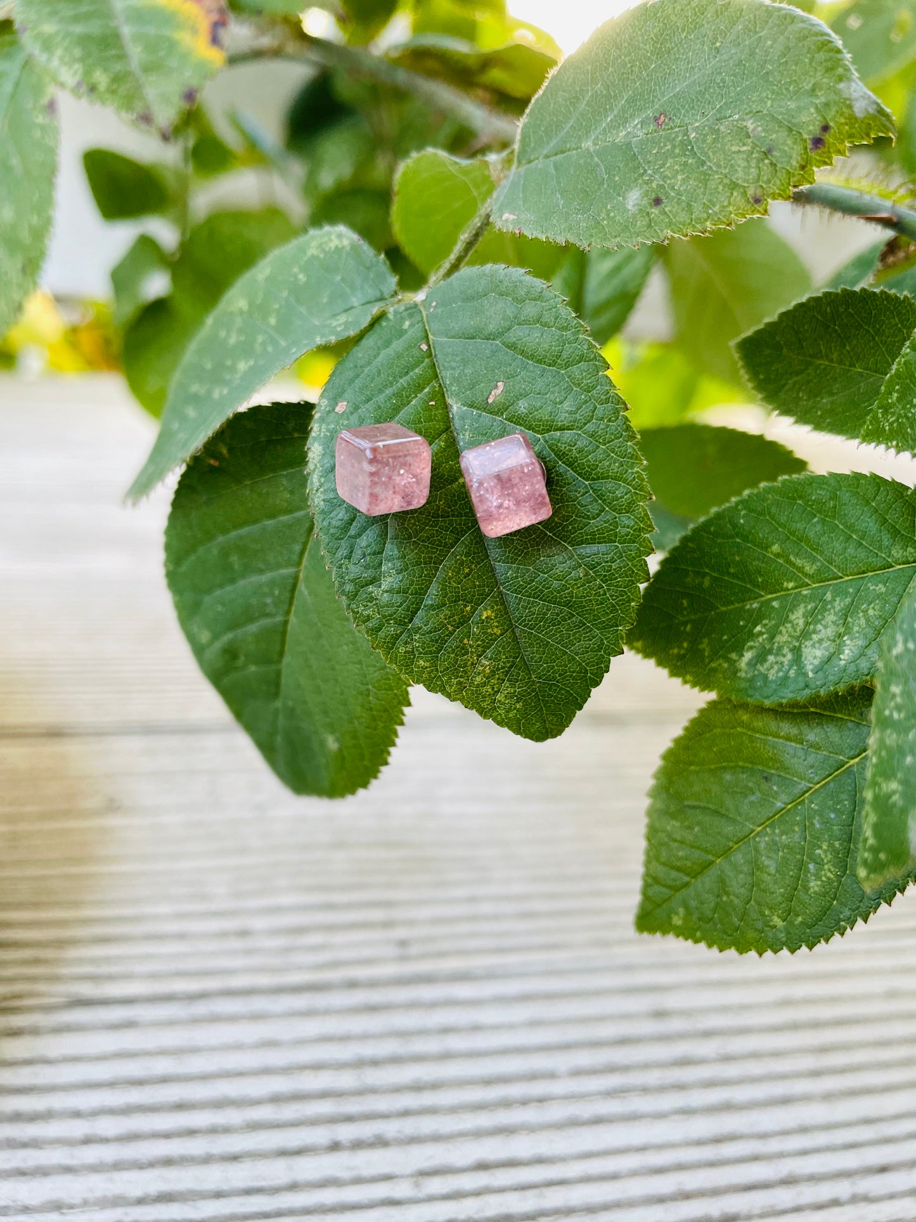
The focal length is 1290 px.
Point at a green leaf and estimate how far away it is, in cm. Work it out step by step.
Location: (441, 553)
Opposite edges: (459, 271), (522, 734)
Apparent size = √((522 - 459)² + (734 - 271)²) = 467 px
True size ≈ 4.7 cm
Depth = focal length × true size / apparent size = 1290 × 4.7 / 467 = 13.0 cm
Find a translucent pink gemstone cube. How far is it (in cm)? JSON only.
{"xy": [506, 485], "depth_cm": 12.5}
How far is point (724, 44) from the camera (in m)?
0.132
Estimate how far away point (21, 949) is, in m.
0.190
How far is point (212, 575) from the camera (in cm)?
17.2
